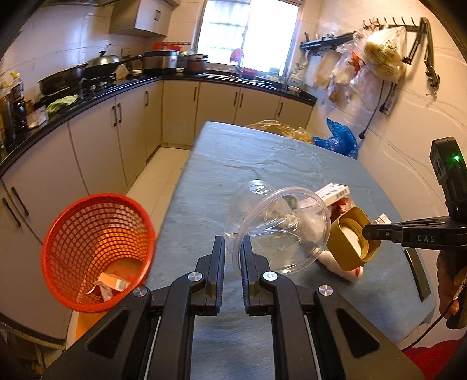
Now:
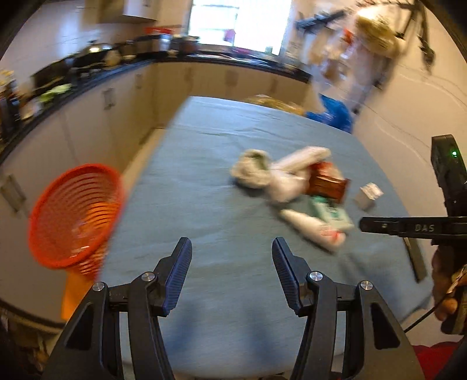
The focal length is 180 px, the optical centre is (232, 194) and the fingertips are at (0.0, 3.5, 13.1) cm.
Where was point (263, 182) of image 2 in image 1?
[292, 222]
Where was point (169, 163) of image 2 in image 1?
[196, 198]
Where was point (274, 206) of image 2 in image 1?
[306, 245]
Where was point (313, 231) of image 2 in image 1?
[338, 266]
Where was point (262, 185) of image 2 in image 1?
[292, 225]
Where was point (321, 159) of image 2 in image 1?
[341, 198]
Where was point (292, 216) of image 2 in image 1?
[321, 253]
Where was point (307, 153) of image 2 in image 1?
[330, 193]
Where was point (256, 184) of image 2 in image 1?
[286, 223]
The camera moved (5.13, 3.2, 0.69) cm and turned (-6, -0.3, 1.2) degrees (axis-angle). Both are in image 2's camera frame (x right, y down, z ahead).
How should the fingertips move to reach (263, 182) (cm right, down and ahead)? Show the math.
Match in image 1: (292, 222)
Lens distortion: too large to triangulate
Estimated depth ≈ 26.9 cm
Right of the camera = (x - centre x) × depth / focal length = (263 - 232) × 26.9 / 180 = 4.6 cm
Down from the camera = (y - centre y) × depth / focal length = (182 - 194) × 26.9 / 180 = -1.8 cm
Offset = (right, down, depth) - fingertips = (4.6, -1.8, 26.9) - (0.0, 3.5, 13.1) = (4.6, -5.3, 13.8) cm
Between the fingers? no
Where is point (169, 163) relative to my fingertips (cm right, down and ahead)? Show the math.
Match in image 1: (196, 198)
Lens distortion: too large to triangulate
Estimated depth ≈ 29.7 cm
Right of the camera ≈ -10.9 cm
Down from the camera ≈ -5.4 cm
Offset = (right, down, depth) - fingertips = (-10.9, -5.4, 29.7) - (0.0, 3.5, 13.1) = (-10.9, -8.9, 16.6) cm
Between the fingers? no
